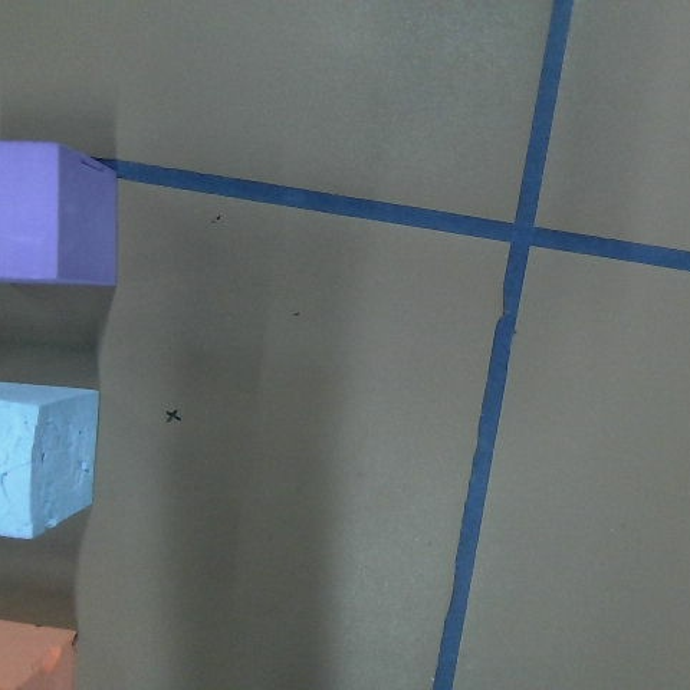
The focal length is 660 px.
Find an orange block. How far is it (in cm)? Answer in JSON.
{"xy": [0, 653], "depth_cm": 33.0}
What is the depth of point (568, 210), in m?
0.345
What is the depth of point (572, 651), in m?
0.354
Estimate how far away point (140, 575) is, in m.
0.356
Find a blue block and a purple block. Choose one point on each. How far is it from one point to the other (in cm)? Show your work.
Blue block: at (9, 457), depth ≈ 29.6 cm
Purple block: at (15, 212), depth ≈ 29.0 cm
Difference across the image ≈ 10.9 cm
Depth difference = 29.6 - 29.0 = 0.6 cm
Distance = sqrt(difference across the image^2 + depth difference^2) = sqrt(10.9^2 + 0.6^2) = 10.9 cm
